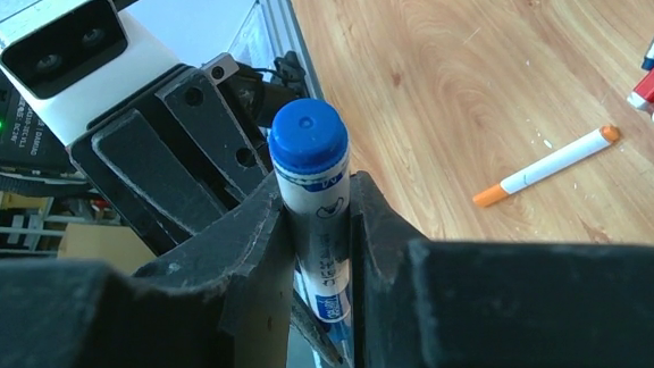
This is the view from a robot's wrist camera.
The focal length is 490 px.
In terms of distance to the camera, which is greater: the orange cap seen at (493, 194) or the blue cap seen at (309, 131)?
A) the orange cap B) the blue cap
A
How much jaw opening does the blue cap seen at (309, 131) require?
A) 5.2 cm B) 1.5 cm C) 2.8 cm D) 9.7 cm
B
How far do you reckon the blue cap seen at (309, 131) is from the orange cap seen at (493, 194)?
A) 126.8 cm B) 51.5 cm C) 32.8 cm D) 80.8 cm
C
